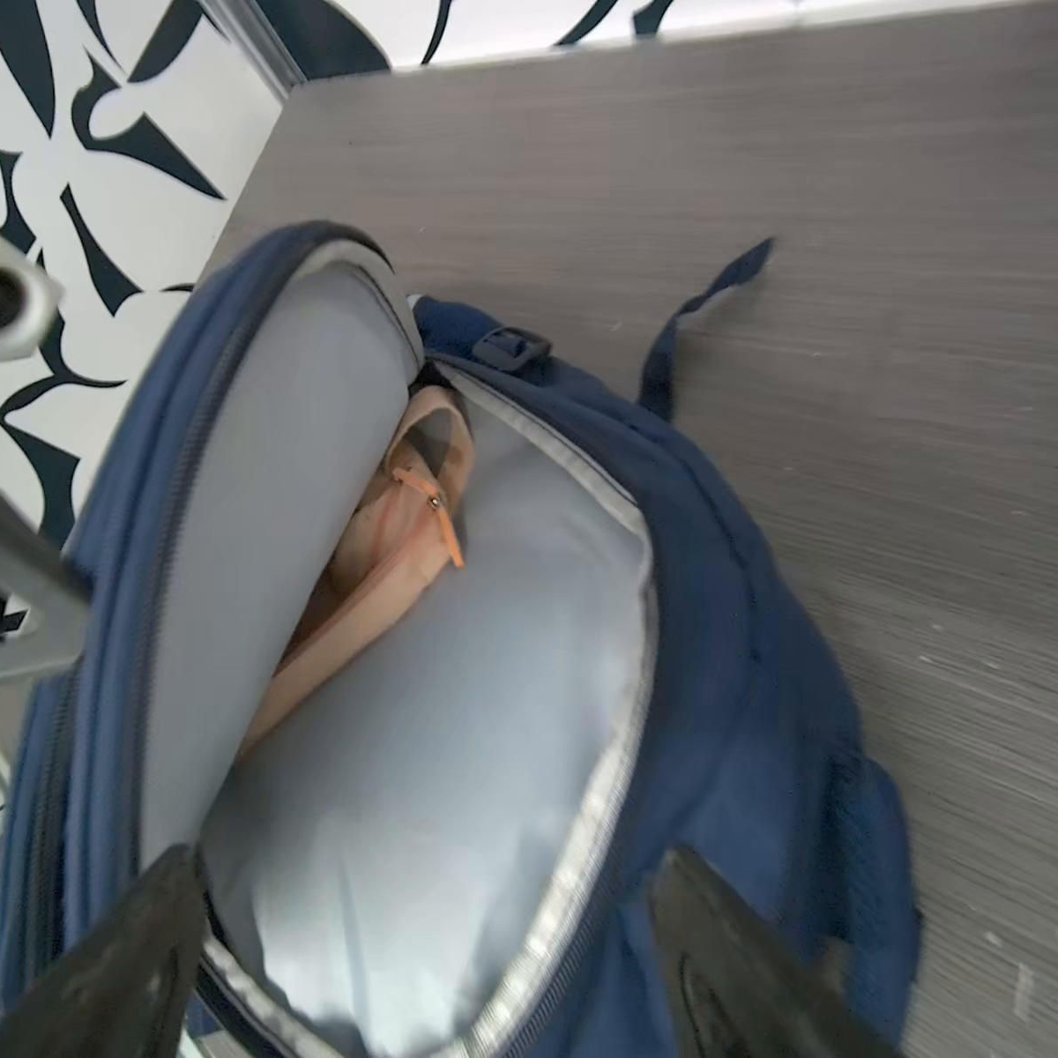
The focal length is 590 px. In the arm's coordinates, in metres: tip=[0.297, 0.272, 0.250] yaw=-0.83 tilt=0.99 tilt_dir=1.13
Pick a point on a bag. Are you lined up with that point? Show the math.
Bag: at (600, 707)
Going straight down, the gripper lands at: (610, 838)
Error right in the picture ≈ -0.004 m
Error up in the picture ≈ 0.039 m
Picture right, in the arm's axes = (cos(yaw), sin(yaw)) = (cos(-0.83), sin(-0.83)) = (0.675, -0.738)
Picture up, in the arm's axes = (-sin(yaw), cos(yaw)) = (0.738, 0.675)
Move = error right · picture right + error up · picture up = -0.004 · (0.675, -0.738) + 0.039 · (0.738, 0.675) = (0.026, 0.029) m
New position = tip + move = (0.297, 0.272) + (0.026, 0.029) = (0.323, 0.301) m
Distance to move = √(0.026² + 0.029²) = 0.039 m
Lined up (within 0.02 m)? 0.039 ≥ 0.02, so no
